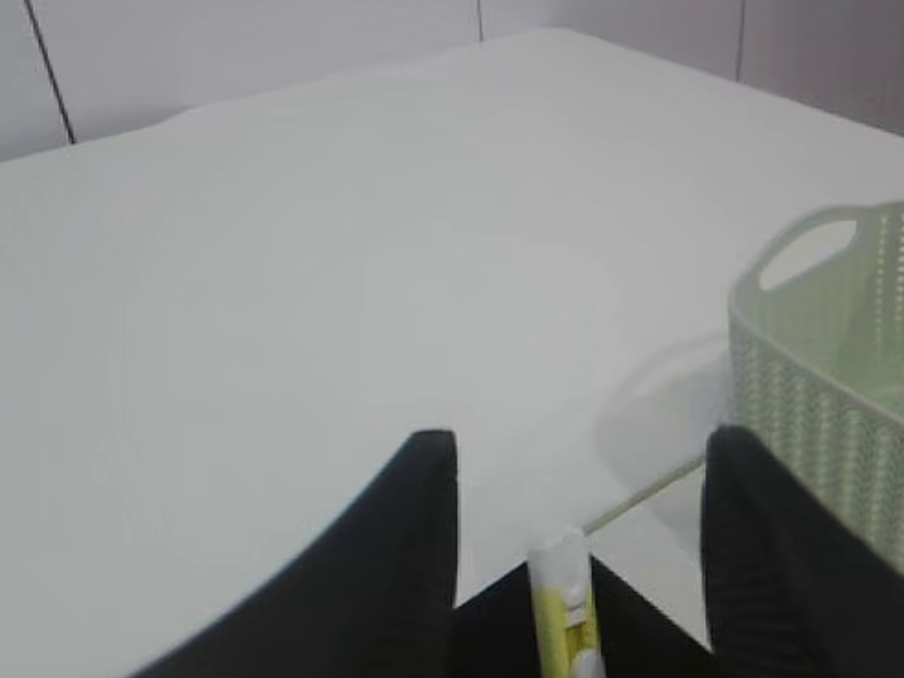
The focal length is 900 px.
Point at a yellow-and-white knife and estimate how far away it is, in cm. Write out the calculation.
Location: (566, 636)
Endpoints: (537, 634), (597, 626)
Apparent size = sqrt((597 - 537)**2 + (634 - 626)**2) = 61 px
Real size ~ 1.4 cm
Distance = focal length * real size / apparent size = 900 * 1.4 / 61 = 20.7 cm
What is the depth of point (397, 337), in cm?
47.7
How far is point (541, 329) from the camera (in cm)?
48.1
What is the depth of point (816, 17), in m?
1.25
